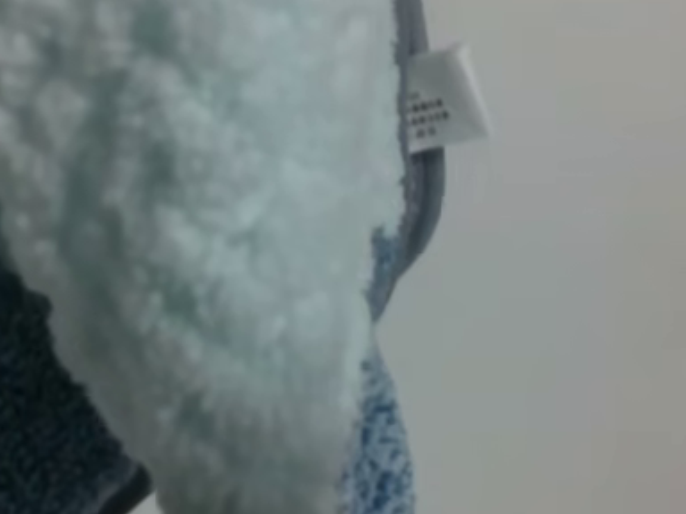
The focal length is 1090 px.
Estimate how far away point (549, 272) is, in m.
0.274
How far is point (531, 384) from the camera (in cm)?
28.5
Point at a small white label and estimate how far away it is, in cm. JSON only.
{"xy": [440, 97], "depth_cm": 21.5}
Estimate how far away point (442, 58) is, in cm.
21.6
